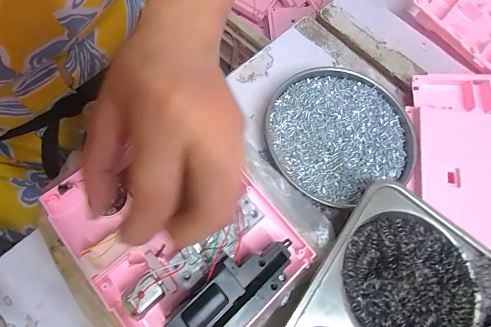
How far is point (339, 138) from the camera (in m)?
0.275
